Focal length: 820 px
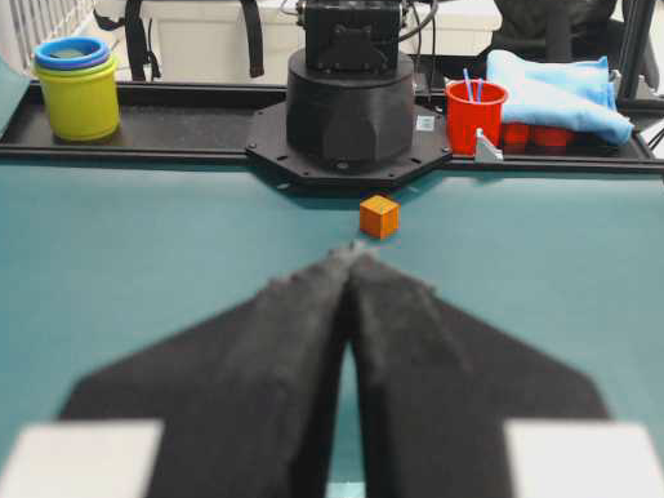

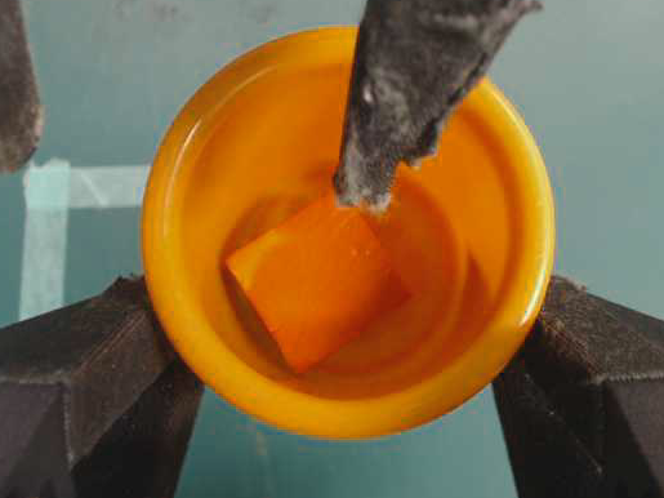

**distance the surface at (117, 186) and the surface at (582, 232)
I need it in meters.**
Looks like 0.135 m.

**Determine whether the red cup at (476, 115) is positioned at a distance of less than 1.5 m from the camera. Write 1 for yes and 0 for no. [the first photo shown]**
1

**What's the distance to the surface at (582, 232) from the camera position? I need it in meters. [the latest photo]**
It's about 0.235 m away.

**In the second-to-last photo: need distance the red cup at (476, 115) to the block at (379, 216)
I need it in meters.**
They're about 0.181 m apart.

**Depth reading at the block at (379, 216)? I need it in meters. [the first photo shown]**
The camera is 0.684 m from the block at (379, 216).

